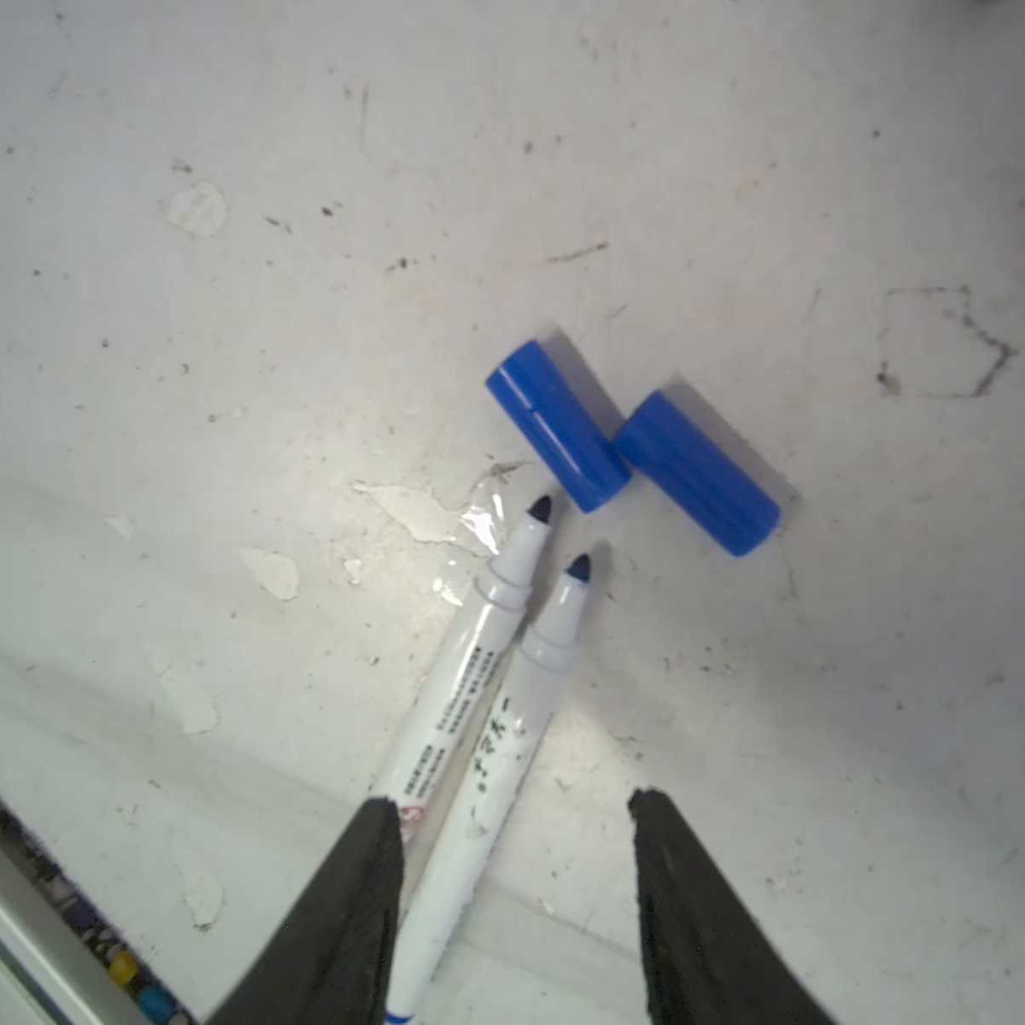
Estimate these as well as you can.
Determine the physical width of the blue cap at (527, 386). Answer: 0.5 in
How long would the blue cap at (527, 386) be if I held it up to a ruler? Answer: 1.3 in
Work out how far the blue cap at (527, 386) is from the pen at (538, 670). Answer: 2.3 in
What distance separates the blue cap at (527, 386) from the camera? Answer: 4.5 in
